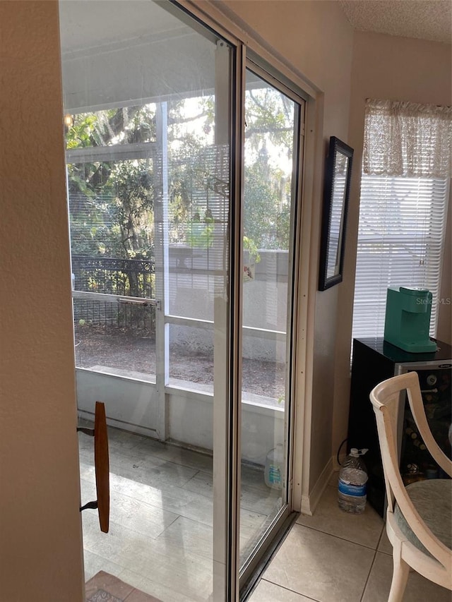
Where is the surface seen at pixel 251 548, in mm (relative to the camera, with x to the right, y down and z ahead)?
(116, 1120, 2041)

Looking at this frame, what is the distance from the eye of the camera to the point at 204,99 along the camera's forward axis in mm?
1439

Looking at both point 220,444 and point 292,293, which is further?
point 292,293

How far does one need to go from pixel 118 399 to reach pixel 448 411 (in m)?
1.89

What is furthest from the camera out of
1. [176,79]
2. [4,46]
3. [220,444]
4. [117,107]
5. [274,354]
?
[274,354]

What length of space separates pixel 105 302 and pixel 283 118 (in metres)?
1.29

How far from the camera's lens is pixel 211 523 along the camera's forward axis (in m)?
1.69

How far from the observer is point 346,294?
2.77m

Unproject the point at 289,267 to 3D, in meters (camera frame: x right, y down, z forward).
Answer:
(0.31, -0.16, 2.21)

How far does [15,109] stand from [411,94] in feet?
8.63

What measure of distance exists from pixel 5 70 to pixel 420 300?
2207 millimetres

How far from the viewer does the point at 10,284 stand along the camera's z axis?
660 millimetres

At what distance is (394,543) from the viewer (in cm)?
166

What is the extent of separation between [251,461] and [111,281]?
1242 millimetres

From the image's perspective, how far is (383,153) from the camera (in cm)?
267

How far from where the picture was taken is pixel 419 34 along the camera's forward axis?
2551 mm

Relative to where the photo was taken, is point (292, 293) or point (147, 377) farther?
point (292, 293)

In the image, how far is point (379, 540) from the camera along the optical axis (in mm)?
2207

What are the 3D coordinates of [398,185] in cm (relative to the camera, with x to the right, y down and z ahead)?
(107, -71, 279)

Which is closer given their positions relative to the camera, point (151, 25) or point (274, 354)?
point (151, 25)

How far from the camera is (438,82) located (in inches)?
106

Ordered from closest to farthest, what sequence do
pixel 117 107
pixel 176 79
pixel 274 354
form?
pixel 117 107, pixel 176 79, pixel 274 354
